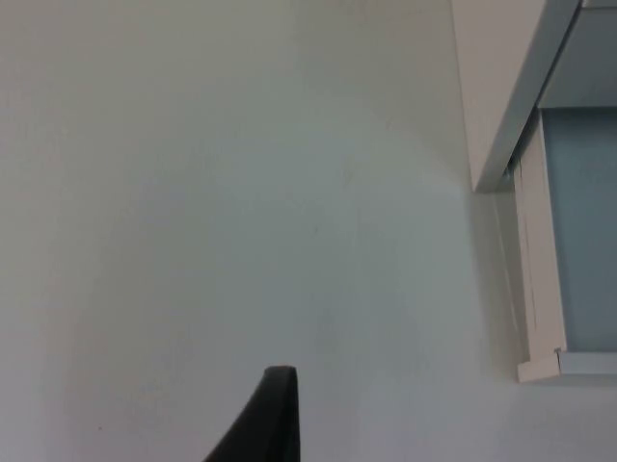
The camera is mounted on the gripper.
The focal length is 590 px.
Input: Which is further into the scene, pixel <11, 39> or the cabinet at <501, 87>?
Output: pixel <11, 39>
Input: Do you think pixel <502, 238> or pixel <533, 104> is closer to the camera?
Output: pixel <533, 104>
Input: Would pixel <201, 441> be farther from the viewpoint than pixel <306, 136>? Return a boolean.
Output: false
